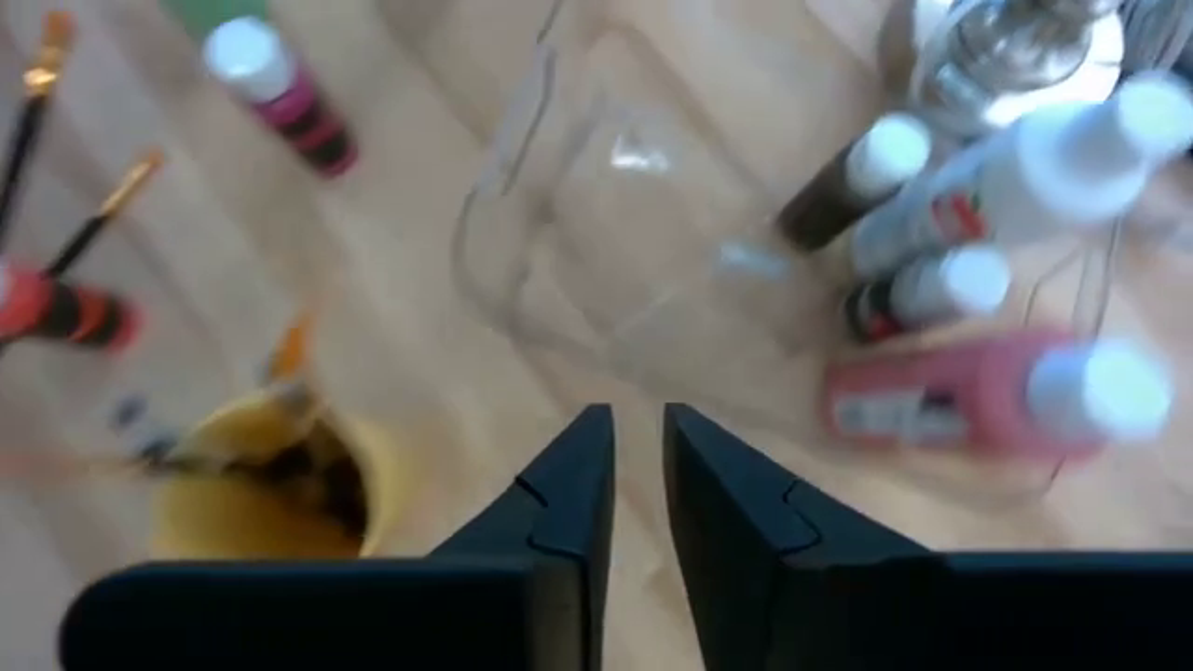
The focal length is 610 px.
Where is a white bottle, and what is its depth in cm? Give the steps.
Position in the image: (1050, 178)
Edges: (1003, 130), (1041, 237)
Apparent size = √((1041 - 1003)² + (237 - 130)²) = 114 px
Actual size ≈ 4.3 cm
Depth = focal length × actual size / apparent size = 610 × 4.3 / 114 = 23.0 cm
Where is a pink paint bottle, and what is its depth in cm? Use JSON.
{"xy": [250, 58], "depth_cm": 25.6}
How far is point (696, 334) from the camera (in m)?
0.343
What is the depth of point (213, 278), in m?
0.335
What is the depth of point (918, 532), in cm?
33.3
